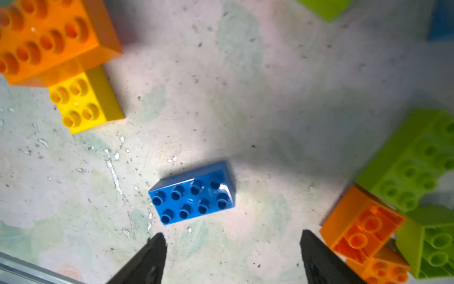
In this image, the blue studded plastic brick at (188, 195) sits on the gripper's left.
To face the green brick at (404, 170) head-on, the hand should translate 11.7 cm to the right and 2.6 cm up.
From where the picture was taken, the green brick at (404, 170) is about 10.7 cm away.
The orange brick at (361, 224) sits 10.0 cm from the gripper's fingertips.
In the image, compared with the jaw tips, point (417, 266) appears lower.
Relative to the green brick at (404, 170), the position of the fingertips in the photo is lower.
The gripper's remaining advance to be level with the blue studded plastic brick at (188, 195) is 3.2 cm.
